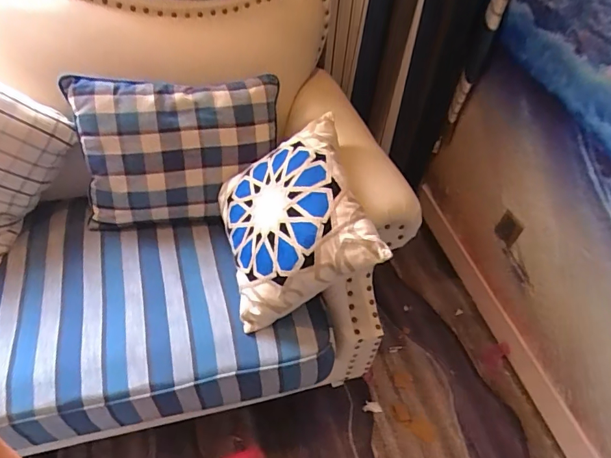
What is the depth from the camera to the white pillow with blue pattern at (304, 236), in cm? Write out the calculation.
Opposite edges: (243, 329), (389, 248)
Actual size across the view ≈ 37.4 cm
Size in the image = √((389 - 243)² + (329 - 248)²) = 167 px
Focal length ≈ 450 px
Depth = focal length × actual size / size in the image = 450 × 37.4 / 167 = 100.8 cm
